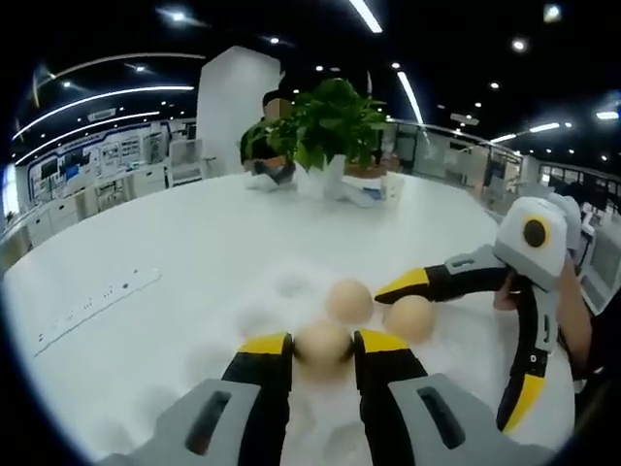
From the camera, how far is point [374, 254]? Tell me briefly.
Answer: Roughly 12.3 in.
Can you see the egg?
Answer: yep
